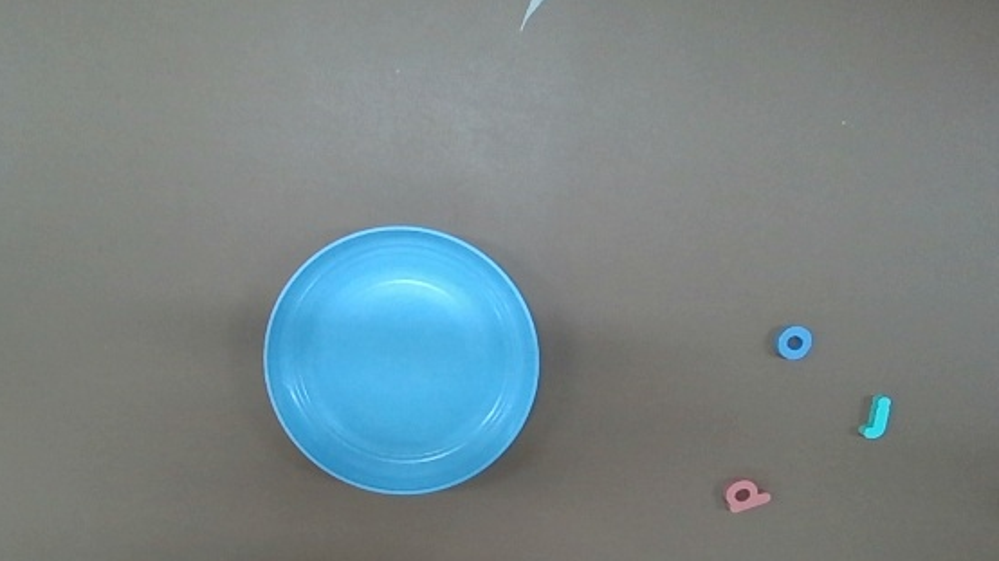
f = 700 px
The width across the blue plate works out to 8 in.
